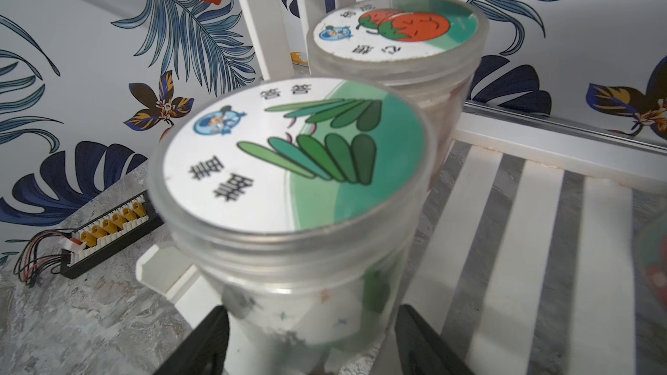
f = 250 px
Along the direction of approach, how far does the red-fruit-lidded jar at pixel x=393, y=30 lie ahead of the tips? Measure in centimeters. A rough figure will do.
7 cm
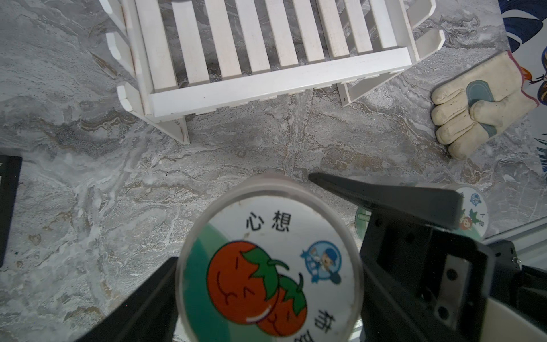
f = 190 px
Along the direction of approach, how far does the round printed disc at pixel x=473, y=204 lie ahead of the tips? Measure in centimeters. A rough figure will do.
16 cm
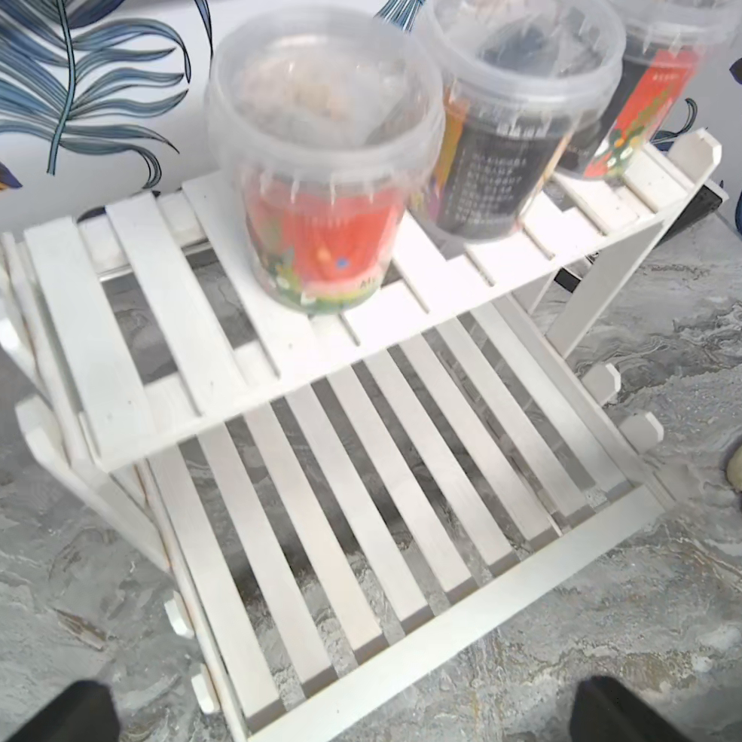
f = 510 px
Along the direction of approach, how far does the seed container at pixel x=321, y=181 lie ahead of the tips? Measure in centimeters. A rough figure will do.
8 cm
